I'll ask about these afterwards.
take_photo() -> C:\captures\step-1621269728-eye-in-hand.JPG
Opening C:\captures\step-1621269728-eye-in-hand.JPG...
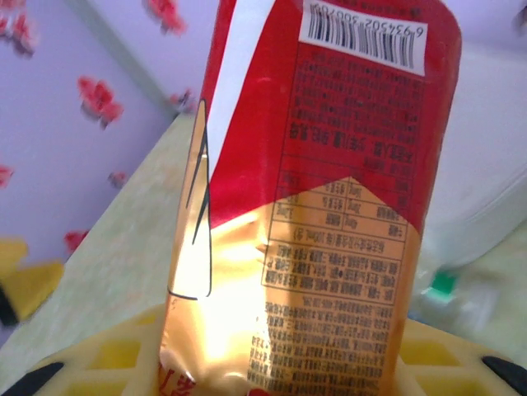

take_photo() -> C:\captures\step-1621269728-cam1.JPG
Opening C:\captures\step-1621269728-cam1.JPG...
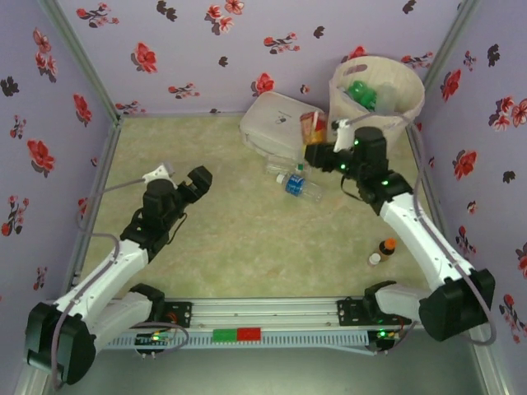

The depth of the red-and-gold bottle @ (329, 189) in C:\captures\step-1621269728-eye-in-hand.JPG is 53 mm.
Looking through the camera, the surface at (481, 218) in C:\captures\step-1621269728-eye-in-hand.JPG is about 277 mm away.
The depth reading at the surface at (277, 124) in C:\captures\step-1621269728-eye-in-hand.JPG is 53 mm.
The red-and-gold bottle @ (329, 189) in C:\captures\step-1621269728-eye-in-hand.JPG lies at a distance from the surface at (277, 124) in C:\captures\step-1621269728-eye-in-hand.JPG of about 14 mm.
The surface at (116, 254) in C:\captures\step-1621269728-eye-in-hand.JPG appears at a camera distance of 603 mm.
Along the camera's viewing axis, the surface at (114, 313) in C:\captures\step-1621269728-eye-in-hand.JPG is 515 mm out.
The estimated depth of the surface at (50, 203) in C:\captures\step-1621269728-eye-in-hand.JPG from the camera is 693 mm.
